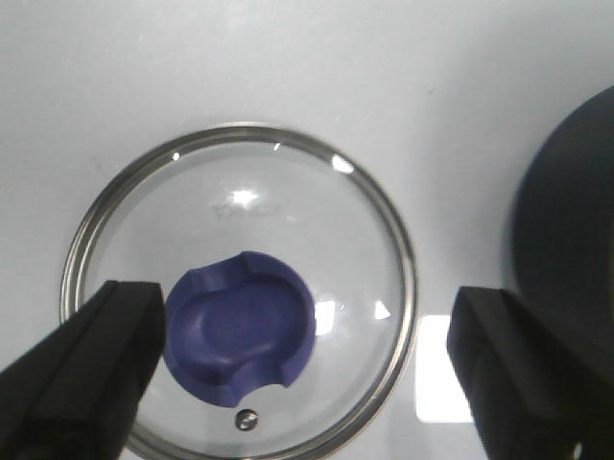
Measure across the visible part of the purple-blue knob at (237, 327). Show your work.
Physical size ≈ 5.2 cm
Edges: (215, 263), (258, 387)
Size in the image = √((258 − 215)² + (387 − 263)²) = 131 px
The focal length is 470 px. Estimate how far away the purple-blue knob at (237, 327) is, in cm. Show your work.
Depth = focal length × physical size / size in the image = 470 × 5.2 / 131 = 18.7 cm
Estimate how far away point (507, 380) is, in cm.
7.9
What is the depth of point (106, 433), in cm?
7.2
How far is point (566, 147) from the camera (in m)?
0.220
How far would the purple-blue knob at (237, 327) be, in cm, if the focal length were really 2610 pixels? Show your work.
Depth = focal length × physical size / size in the image = 2610 × 5.2 / 131 = 103.6 cm
